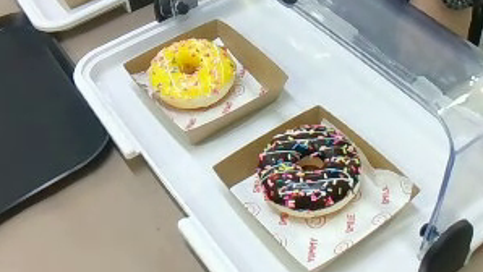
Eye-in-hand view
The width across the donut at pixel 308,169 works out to 9.2cm.
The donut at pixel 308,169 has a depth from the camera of 52.0cm.
